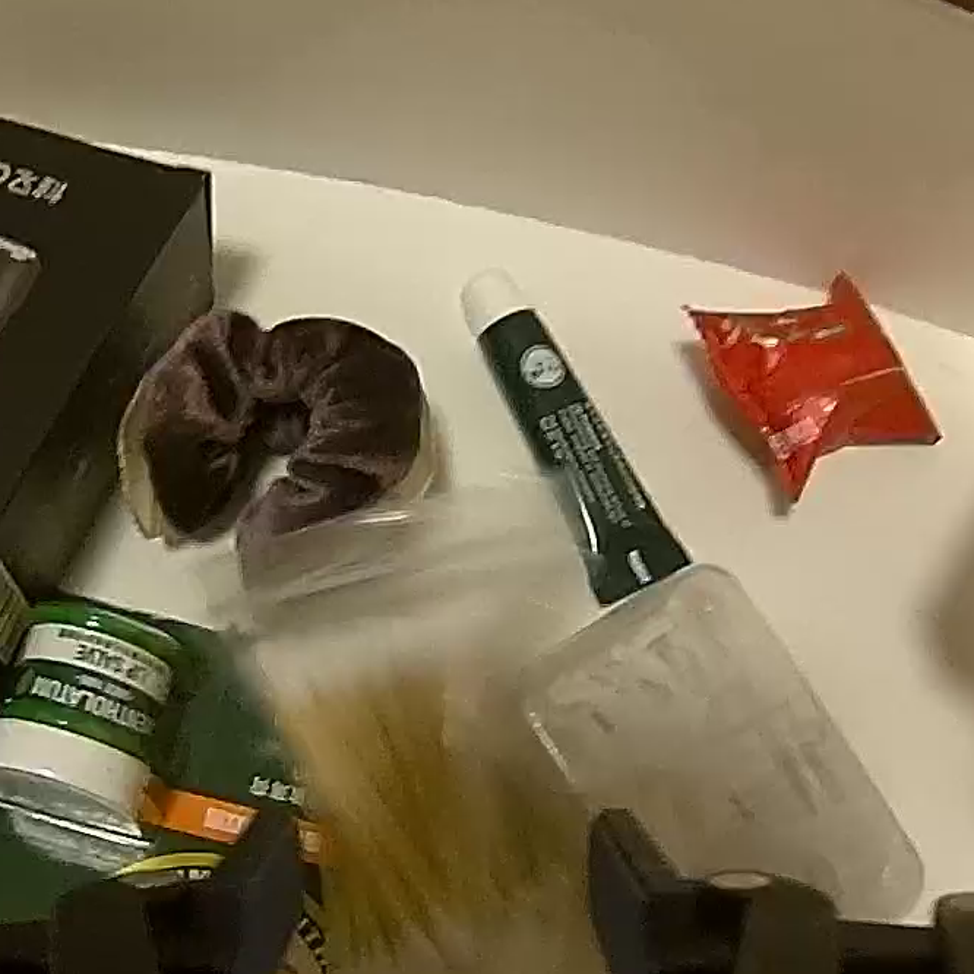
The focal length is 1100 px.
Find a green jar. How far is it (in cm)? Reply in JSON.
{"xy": [78, 721], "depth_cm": 18.6}
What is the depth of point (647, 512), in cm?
24.5
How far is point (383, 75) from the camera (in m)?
0.237
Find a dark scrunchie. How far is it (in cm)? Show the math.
Pixel: (282, 427)
Endpoints: (122, 435), (425, 407)
Apparent size = sqrt((425 - 122)^2 + (435 - 407)^2) = 304 px
True size ≈ 6.0 cm
Distance from the camera = focal length * true size / apparent size = 1100 * 6.0 / 304 = 21.7 cm
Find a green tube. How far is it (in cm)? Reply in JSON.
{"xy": [575, 442], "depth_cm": 24.4}
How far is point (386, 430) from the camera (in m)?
0.212
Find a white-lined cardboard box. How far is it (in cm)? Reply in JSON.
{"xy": [619, 32], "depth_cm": 21.5}
